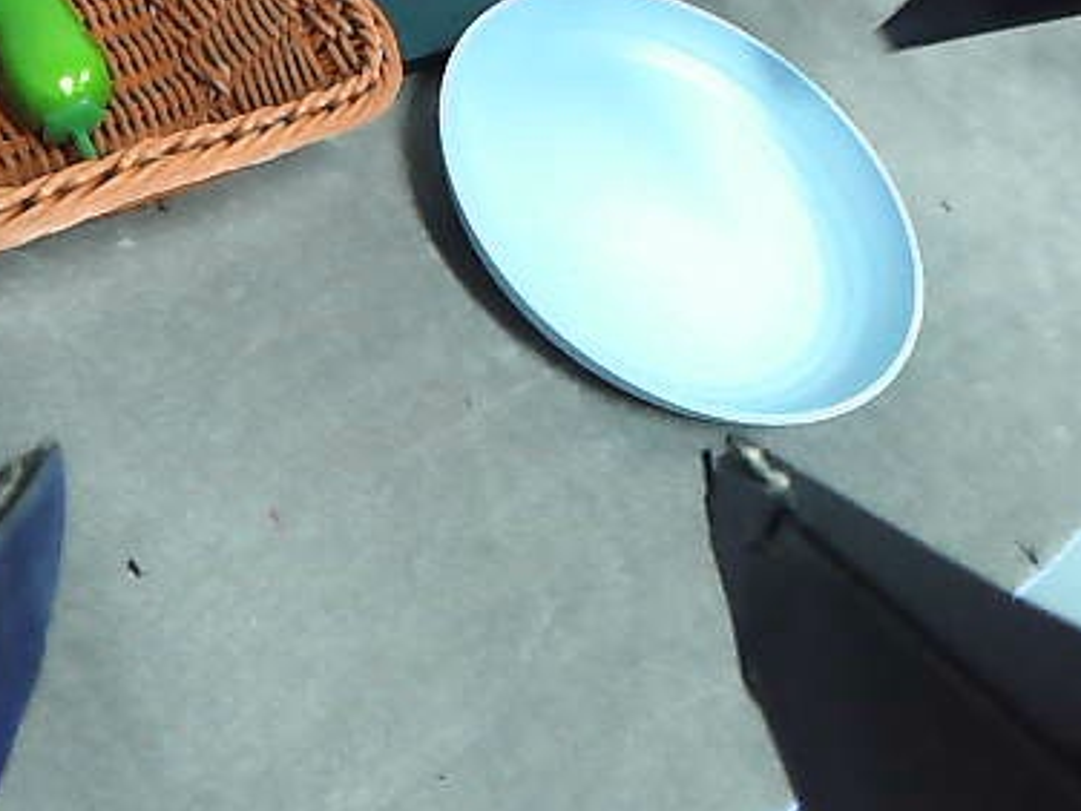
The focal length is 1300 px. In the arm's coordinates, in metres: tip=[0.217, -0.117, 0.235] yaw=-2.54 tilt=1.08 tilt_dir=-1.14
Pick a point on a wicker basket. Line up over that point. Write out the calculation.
Wicker basket: pixel (185, 148)
Where the gripper would land: below the picture
Offset right in the picture ≈ -0.011 m
Offset up in the picture ≈ 0.180 m
Picture right, in the arm's axes = (cos(yaw), sin(yaw)) = (cos(-2.54), sin(-2.54)) = (-0.824, -0.566)
Picture up, in the arm's axes = (-sin(yaw), cos(yaw)) = (0.566, -0.824)
Move = offset right × picture right + offset up × picture up = -0.011 × (-0.824, -0.566) + 0.180 × (0.566, -0.824) = (0.111, -0.142) m
Goal = tip + move = (0.217, -0.117) + (0.111, -0.142) = (0.328, -0.259) m
Length of the move = √(0.111² + (-0.142)²) = 0.180 m
Lined up before moving (within 0.02 m)? 0.180 ≥ 0.02, so no
